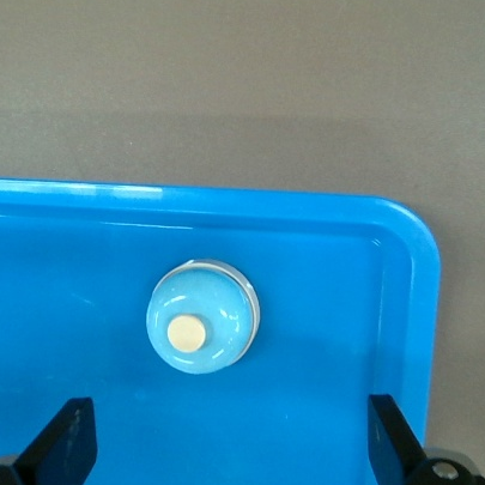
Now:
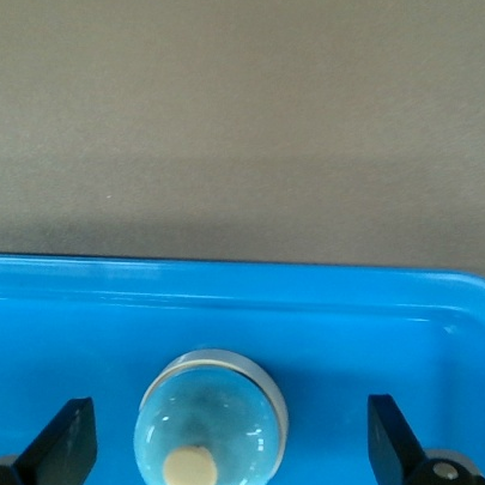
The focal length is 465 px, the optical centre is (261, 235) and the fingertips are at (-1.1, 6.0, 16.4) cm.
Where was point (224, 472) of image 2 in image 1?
[210, 338]
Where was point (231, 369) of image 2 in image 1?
[220, 270]
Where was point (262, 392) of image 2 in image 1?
[241, 288]
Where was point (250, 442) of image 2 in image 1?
[230, 324]
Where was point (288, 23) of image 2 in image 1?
[269, 15]
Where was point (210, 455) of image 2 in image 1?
[200, 324]
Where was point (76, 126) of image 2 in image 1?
[107, 89]
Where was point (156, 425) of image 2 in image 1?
[163, 303]
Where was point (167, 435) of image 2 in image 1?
[172, 309]
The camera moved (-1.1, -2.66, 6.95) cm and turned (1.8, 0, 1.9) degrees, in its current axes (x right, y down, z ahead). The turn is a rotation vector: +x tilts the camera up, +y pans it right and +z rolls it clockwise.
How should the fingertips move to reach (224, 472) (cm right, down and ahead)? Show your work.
In image 1: (210, 338)
Lens distortion: small
Corrected for the turn = (210, 338) rotated by (-1.8, 0, -1.9) degrees = (213, 355)
Shift in y = 355 - 472 = -117 px
Pixels from centre = 355 - 235 = 120 px
Depth = (focal length · move down - pixels from centre · move ahead) / shift = (465 · (-2.66) - 120 · 6.95) / (-117) = (-1236.9 - 834) / (-117) = -2070.9 / (-117) = 17.7 cm
Right of the camera = (x - centre x) · depth / focal length = (224 - 261) · 17.7 / 465 = -1.4 cm
Down from the camera = (y - centre y) · depth / focal length = (472 - 235) · 17.7 / 465 = 9.0 cm
Offset = (right, down, depth) - fingertips = (-1.4, 9.0, 17.7) - (-1.1, 6.0, 16.4) = (-0.3, 3.0, 1.3) cm
Is that point where the fingertips would close? no
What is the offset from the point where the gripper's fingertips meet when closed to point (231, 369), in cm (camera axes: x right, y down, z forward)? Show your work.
In image 1: (220, 270)
Lens distortion: small
Corrected for the turn = (220, 270) rotated by (-1.8, 0, -1.9) degrees = (221, 286)
Shift in y = 286 - 369 = -83 px
Pixels from centre = 286 - 235 = 51 px
Depth = (focal length · move down - pixels from centre · move ahead) / shift = (465 · (-2.66) - 51 · 6.95) / (-83) = (-1236.9 - 354.45) / (-83) = -1591.35 / (-83) = 19.2 cm
Right of the camera = (x - centre x) · depth / focal length = (231 - 261) · 19.2 / 465 = -1.2 cm
Down from the camera = (y - centre y) · depth / focal length = (369 - 235) · 19.2 / 465 = 5.5 cm
Offset = (right, down, depth) - fingertips = (-1.2, 5.5, 19.2) - (-1.1, 6.0, 16.4) = (-0.1, -0.5, 2.8) cm
Is that point where the fingertips would close? no
